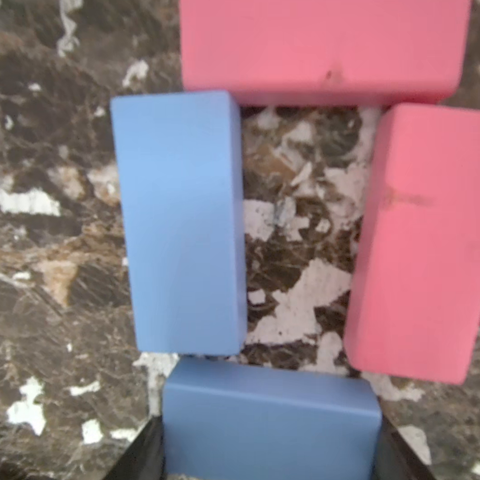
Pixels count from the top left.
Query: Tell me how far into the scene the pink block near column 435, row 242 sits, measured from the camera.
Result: Maybe 0.071 meters.
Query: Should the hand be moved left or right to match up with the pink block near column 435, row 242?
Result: Hmm, right.
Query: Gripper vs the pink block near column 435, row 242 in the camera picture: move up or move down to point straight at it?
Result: Go up to aim at the pink block near column 435, row 242.
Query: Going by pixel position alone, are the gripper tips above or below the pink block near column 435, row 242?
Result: In the photo, the gripper tips are below the pink block near column 435, row 242.
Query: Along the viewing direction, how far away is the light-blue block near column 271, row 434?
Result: About 0.085 meters from the camera.
